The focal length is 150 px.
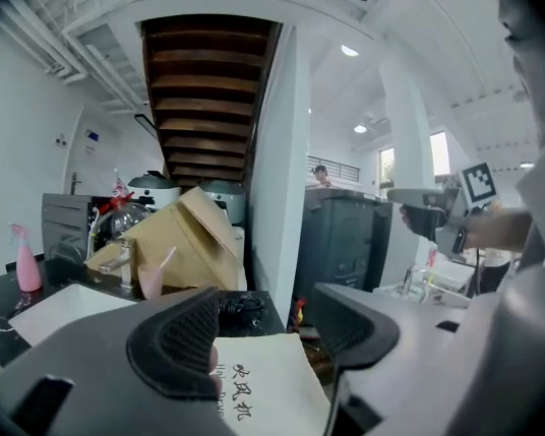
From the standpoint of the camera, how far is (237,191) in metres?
1.513

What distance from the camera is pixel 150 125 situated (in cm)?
211.1

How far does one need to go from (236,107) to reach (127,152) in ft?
8.463

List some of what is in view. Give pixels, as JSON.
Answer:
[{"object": "cloth bag", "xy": [275, 400]}]

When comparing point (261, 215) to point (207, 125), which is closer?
point (261, 215)

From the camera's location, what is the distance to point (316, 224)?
937 millimetres

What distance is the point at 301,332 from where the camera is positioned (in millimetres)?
845

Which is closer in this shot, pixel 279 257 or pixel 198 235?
pixel 198 235

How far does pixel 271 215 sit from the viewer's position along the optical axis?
1039 millimetres

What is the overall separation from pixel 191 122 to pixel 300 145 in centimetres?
162.3

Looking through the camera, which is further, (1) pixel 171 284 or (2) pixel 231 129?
(2) pixel 231 129

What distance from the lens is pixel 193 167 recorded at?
7.317 feet

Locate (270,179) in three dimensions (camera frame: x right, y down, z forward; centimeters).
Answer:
(-1.1, -29.9, 115.5)

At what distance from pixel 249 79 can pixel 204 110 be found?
23.61 inches

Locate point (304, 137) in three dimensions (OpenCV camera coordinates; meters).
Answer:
(0.176, -0.433, 0.760)

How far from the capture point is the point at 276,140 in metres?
1.108

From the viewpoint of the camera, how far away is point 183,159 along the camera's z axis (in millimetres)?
2005

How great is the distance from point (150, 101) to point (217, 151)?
1079 millimetres
